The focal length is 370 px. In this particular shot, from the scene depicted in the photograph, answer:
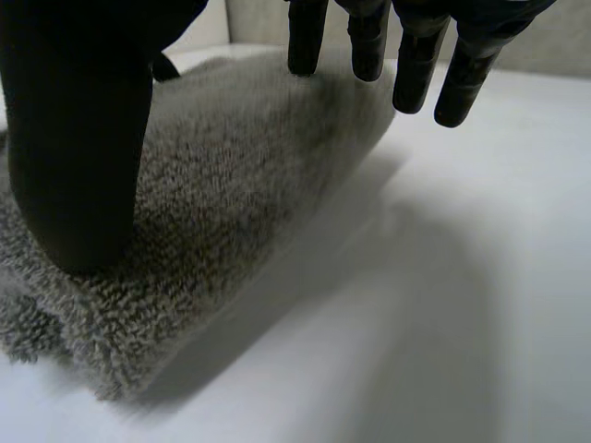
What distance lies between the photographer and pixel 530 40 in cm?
51.2

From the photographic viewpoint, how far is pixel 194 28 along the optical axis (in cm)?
78.3

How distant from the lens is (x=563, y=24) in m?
0.483

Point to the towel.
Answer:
(230, 175)

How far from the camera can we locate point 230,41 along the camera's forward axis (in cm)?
86.7

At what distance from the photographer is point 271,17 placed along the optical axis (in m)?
0.780

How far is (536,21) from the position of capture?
0.500 meters

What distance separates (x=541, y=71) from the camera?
51.8 centimetres
